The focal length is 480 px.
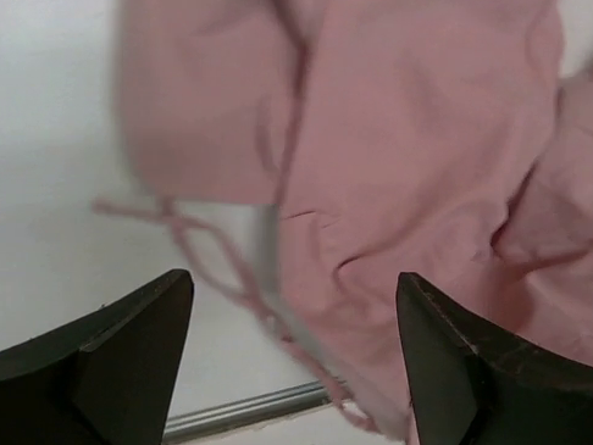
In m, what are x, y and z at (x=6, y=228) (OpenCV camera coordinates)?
(-0.178, 0.004, 0.297)

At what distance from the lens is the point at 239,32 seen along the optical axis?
28.7 centimetres

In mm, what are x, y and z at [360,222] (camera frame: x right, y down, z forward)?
(45, 0, 336)

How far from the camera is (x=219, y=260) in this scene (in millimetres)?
358

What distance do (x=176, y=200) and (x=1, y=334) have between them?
5.76 inches

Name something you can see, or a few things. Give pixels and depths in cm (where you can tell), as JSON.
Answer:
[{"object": "drawstring cord", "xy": [250, 293]}, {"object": "trousers", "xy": [416, 138], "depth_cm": 33.0}]

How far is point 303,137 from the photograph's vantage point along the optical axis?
0.990ft

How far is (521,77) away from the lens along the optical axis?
342 millimetres

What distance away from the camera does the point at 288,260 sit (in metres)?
0.318

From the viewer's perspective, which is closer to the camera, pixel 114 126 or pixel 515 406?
pixel 515 406

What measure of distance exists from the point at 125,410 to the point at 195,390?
318 millimetres

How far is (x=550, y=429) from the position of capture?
0.054m

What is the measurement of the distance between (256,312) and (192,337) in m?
0.054

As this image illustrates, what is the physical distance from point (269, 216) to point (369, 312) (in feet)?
0.332

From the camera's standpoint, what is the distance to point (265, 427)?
437 mm

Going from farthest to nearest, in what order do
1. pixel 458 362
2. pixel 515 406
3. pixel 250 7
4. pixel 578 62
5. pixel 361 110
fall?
pixel 578 62 → pixel 361 110 → pixel 250 7 → pixel 458 362 → pixel 515 406

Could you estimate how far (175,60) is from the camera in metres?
0.285

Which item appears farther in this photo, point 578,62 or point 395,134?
point 578,62
